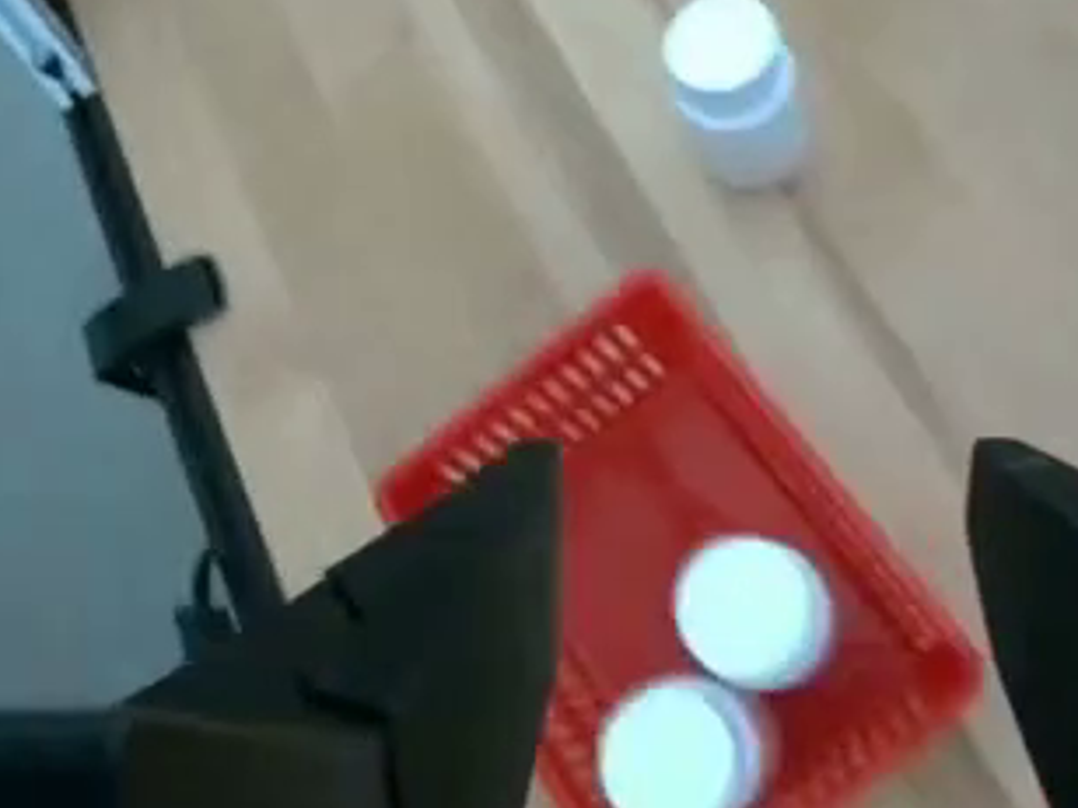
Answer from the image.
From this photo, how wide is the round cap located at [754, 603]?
The round cap located at [754, 603] has a width of 4.0 centimetres.
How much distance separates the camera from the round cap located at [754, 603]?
Measured from the camera, the round cap located at [754, 603] is 29.2 centimetres away.
